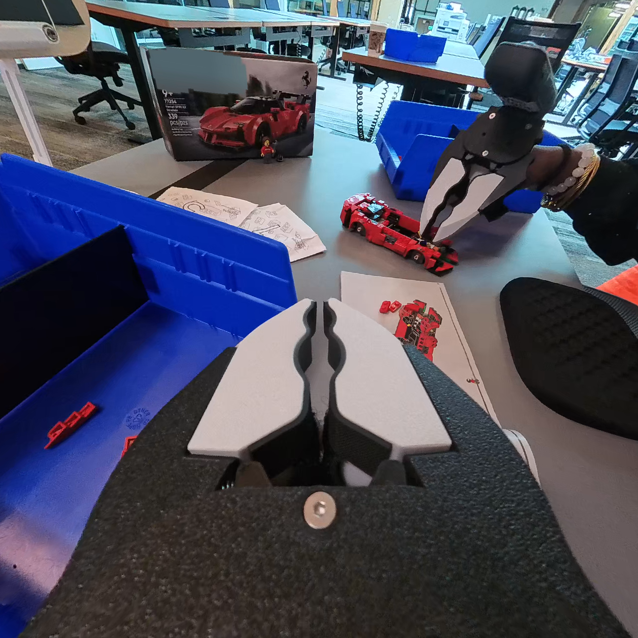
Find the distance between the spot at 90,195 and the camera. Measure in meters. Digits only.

0.207

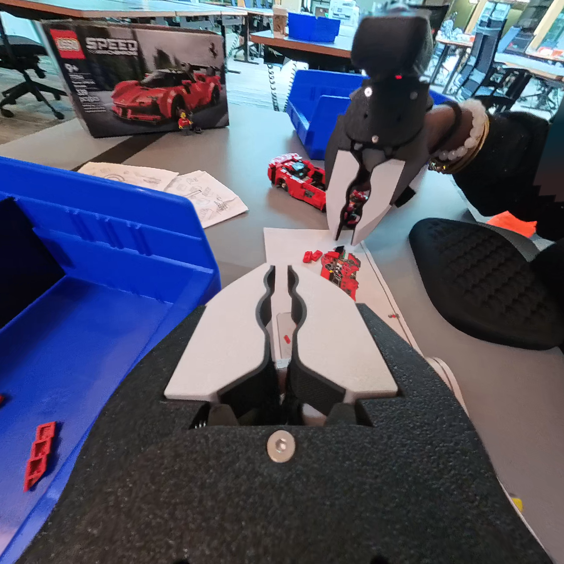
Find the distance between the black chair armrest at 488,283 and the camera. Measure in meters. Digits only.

0.243

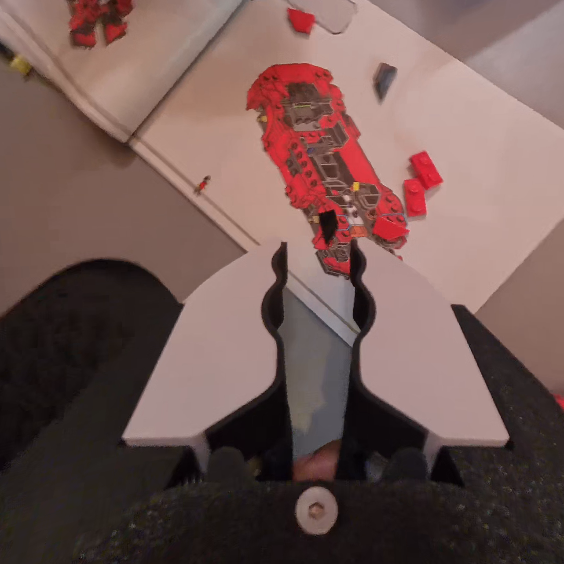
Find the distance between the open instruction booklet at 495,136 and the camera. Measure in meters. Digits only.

0.138

